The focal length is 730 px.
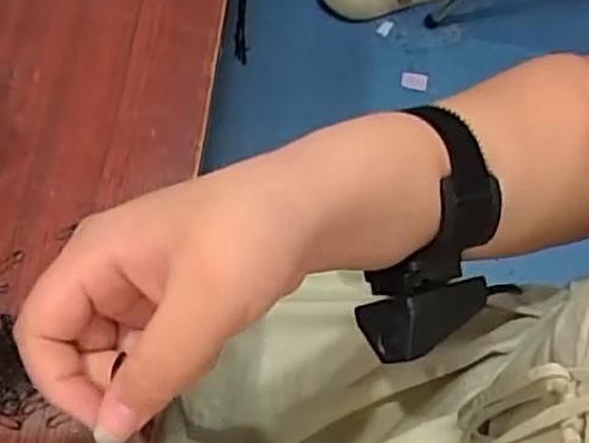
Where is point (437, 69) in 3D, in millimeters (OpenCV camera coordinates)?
(263, -279, 1386)

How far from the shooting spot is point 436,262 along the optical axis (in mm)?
334

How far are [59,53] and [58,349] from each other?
0.24m

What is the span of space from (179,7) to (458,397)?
29.1 cm

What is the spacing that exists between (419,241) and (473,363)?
151mm

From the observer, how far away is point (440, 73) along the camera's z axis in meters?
1.39

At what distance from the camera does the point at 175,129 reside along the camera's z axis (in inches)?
16.27

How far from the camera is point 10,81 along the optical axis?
1.378ft

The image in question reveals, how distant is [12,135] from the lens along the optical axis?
406mm

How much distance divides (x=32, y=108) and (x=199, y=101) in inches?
3.66

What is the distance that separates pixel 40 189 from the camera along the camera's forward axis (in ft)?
1.28

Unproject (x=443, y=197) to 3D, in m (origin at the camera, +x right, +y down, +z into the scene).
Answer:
(0.064, -0.010, 0.318)

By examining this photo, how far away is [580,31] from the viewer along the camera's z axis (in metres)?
1.53

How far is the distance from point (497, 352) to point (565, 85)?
156 mm

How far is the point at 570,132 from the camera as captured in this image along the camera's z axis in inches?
13.98

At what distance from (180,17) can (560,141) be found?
0.23 metres

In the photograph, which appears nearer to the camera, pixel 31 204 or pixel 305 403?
pixel 31 204

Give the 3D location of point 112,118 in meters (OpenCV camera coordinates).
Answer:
(-0.103, -0.057, 0.414)

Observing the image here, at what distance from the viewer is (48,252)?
37.2 cm
